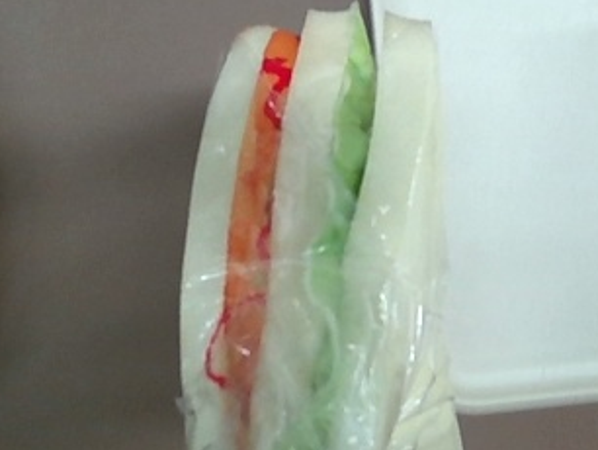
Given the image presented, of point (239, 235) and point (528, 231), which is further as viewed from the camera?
point (528, 231)

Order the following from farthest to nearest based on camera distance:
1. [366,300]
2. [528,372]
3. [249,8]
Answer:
[528,372], [249,8], [366,300]

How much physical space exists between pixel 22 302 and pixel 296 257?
0.26m

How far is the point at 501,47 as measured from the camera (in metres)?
0.31

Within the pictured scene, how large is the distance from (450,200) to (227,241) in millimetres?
198

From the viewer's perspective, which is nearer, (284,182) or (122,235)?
(284,182)

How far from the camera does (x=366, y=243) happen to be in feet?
0.47

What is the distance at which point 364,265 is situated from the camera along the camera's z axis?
141mm

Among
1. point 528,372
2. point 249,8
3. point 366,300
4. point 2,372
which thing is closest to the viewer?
point 366,300

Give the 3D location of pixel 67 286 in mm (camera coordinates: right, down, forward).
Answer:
(-103, 27, 363)

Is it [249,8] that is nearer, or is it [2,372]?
[249,8]

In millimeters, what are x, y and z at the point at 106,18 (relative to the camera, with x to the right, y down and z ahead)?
(-79, -86, 326)

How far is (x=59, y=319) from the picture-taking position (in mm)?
368

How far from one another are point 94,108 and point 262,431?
240 millimetres

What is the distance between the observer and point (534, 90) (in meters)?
0.31

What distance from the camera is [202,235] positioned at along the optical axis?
0.15 metres

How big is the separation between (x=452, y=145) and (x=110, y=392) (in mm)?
198

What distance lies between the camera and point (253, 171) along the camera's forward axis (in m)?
0.16

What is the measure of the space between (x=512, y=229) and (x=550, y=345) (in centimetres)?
6.1

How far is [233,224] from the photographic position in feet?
0.50

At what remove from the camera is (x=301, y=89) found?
163 mm

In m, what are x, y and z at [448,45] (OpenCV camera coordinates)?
(0.063, -0.075, 0.311)
